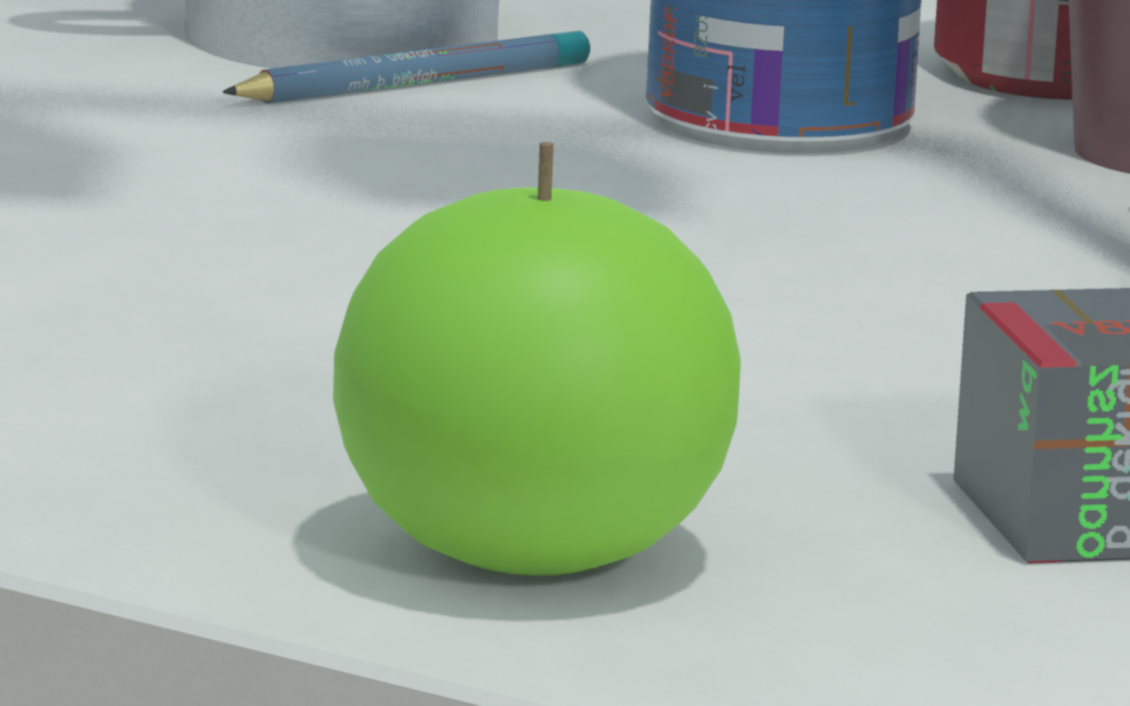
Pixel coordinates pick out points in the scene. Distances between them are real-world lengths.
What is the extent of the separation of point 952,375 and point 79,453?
0.610ft

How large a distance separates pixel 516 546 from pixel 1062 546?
0.349 ft

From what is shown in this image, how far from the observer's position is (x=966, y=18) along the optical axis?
1.19m

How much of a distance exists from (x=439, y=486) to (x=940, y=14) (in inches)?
16.60

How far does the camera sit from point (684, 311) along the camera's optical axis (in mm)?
818

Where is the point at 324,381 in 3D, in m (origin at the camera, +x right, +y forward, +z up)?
(-0.048, 0.945, -0.006)

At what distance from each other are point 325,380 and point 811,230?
0.16 metres

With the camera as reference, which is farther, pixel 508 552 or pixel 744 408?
pixel 744 408

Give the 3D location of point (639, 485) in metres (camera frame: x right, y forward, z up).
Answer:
(0.013, 0.815, -0.023)

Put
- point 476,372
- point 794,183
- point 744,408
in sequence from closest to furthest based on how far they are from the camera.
point 476,372
point 744,408
point 794,183

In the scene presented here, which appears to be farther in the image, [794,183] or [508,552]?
[794,183]

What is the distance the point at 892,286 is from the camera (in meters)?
1.02

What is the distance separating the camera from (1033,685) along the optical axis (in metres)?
0.80

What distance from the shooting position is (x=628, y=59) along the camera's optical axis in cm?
121.3

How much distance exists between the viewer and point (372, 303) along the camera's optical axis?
2.701 ft

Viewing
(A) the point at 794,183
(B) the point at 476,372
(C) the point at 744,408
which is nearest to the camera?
(B) the point at 476,372

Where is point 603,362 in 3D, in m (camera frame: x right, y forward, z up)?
(0.007, 0.806, -0.002)

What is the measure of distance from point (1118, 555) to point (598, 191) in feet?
0.85

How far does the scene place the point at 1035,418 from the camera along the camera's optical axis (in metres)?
0.85

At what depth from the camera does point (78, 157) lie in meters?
1.10

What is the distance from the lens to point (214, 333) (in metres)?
0.97

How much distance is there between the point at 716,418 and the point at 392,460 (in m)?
0.06
